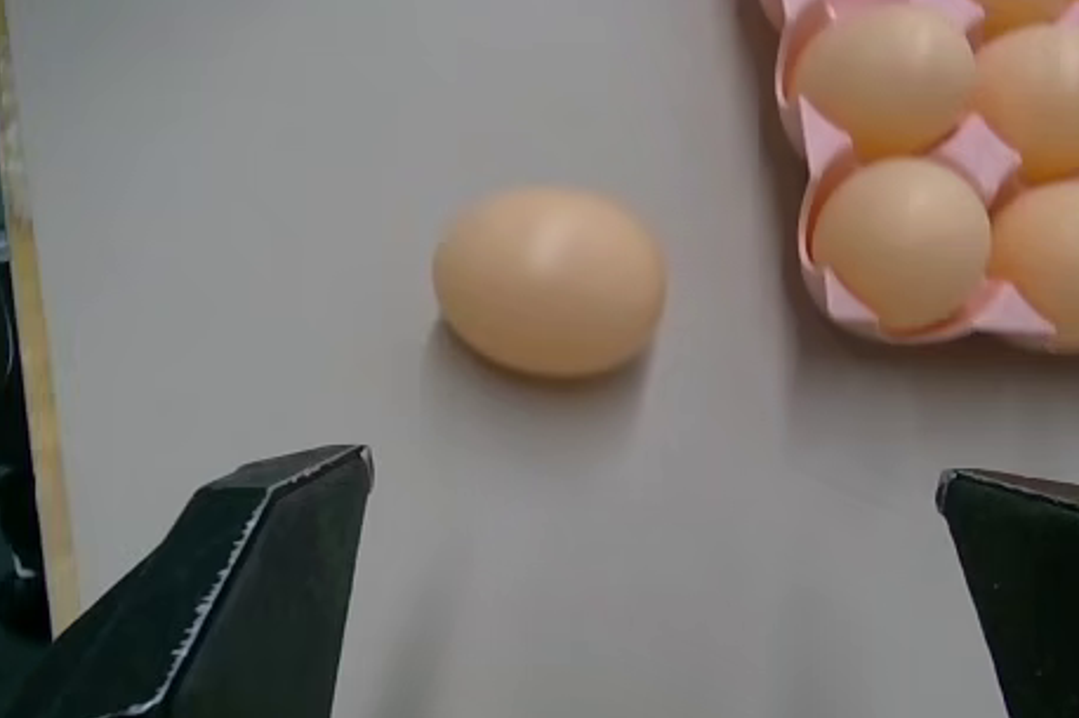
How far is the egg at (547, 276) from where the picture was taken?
17.9 cm or so.
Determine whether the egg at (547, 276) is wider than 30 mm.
Yes.
